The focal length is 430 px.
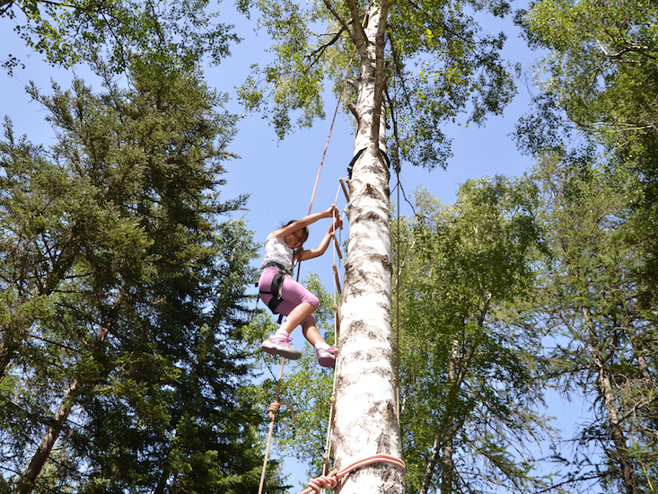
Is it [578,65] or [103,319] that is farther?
[578,65]

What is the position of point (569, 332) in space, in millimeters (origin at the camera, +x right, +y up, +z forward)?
(5340, -1905, 9753)

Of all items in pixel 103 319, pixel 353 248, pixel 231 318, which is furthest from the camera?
pixel 231 318

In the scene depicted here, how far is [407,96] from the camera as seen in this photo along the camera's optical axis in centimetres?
632

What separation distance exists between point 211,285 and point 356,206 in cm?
938

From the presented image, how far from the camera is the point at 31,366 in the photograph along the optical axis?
6.27 meters

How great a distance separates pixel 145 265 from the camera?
27.5 ft

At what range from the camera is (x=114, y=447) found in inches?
300

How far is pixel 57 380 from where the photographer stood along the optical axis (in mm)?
6361

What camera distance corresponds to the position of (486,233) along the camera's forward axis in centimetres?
1131

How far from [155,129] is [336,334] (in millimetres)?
7862

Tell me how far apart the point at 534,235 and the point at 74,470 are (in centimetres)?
969

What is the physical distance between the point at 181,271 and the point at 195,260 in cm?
41

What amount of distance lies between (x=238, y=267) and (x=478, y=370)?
6912 millimetres

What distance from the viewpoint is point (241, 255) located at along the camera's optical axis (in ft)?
41.4

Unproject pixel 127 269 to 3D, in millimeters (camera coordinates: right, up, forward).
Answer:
(-3535, -400, 7506)

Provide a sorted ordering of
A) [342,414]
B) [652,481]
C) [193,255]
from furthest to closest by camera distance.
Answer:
[193,255] > [652,481] > [342,414]

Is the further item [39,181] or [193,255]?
[193,255]

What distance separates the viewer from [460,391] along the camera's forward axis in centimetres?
883

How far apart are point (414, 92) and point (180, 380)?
7244 millimetres

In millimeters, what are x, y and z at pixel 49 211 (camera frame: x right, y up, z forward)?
(-4434, 563, 6786)

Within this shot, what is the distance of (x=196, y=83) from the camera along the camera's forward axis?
39.5ft
